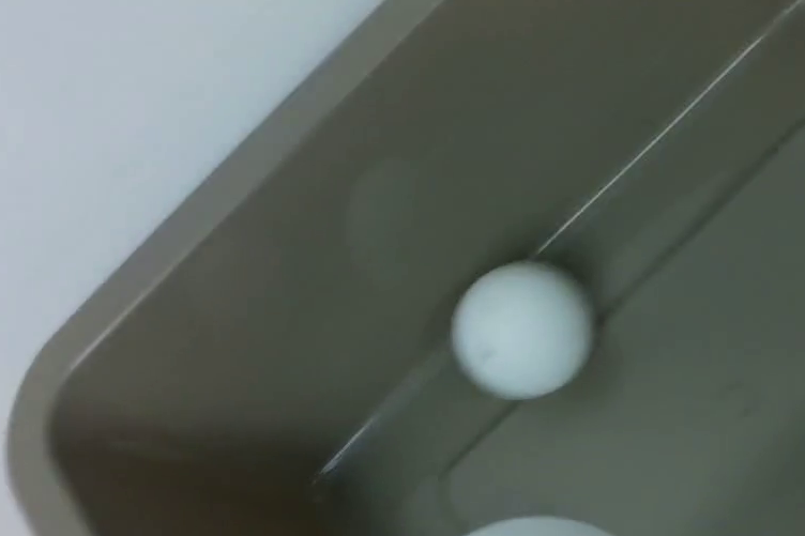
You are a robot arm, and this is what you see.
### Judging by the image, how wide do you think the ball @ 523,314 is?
The ball @ 523,314: about 4.2 cm.

